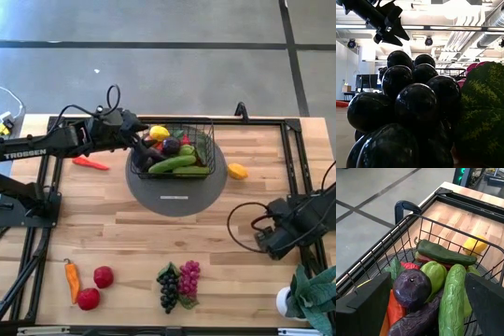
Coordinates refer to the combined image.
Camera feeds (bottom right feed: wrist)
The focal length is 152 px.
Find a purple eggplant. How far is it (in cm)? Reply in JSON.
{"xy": [412, 286], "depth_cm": 24.4}
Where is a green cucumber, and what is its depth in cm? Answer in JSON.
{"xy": [452, 296], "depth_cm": 23.6}
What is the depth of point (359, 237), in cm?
164.8
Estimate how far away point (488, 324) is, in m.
0.08
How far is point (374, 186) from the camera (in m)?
2.46
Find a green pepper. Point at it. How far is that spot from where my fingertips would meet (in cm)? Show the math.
Where the fingertips would meet: pixel (431, 279), depth ≈ 11.0 cm
Green pepper: pixel (443, 252), depth ≈ 32.0 cm
Ahead = object depth − fingertip depth = 32.0 − 11.0 = 21.0 cm
Right of the fingertips ≈ 4.6 cm
Down from the fingertips ≈ -2.1 cm
Straight-line distance = √(ahead² + right² + down²) = √(21.0² + 4.6² + (-2.1)²) = 21.6 cm
